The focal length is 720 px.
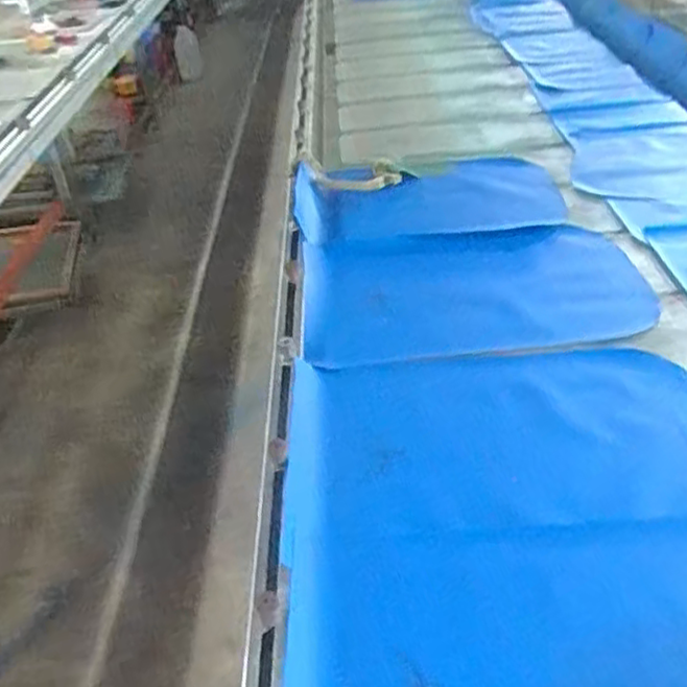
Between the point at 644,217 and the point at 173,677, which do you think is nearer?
the point at 644,217

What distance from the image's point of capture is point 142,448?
7.622 feet

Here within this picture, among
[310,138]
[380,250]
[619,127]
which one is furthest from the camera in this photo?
[310,138]

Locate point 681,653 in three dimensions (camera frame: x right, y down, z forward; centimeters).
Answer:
(34.6, 31.7, 74.1)

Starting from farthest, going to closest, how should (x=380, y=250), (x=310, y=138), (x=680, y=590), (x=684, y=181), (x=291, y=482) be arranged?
(x=310, y=138) → (x=684, y=181) → (x=380, y=250) → (x=291, y=482) → (x=680, y=590)

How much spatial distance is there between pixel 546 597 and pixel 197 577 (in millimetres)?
1362

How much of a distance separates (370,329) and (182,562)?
1.13 metres

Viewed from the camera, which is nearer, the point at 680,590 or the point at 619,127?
the point at 680,590

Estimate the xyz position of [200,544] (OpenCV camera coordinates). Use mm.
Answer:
(-407, 574, 2067)

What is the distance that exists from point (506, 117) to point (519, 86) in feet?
0.90

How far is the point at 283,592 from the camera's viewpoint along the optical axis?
798 millimetres

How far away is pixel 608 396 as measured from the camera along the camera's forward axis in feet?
3.44

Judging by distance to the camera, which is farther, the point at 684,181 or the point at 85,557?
the point at 85,557

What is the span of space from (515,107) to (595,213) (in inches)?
33.27

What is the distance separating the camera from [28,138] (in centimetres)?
225.2

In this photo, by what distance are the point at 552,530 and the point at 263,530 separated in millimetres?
352

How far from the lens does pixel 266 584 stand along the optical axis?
0.80 m

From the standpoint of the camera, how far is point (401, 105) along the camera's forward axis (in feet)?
7.62

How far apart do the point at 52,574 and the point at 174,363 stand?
2.776ft

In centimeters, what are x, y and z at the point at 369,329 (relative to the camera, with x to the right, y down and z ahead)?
(4.4, -2.4, 125.7)

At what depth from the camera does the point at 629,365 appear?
3.664 feet

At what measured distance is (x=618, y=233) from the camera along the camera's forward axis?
1.47 meters

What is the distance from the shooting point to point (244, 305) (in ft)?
9.43
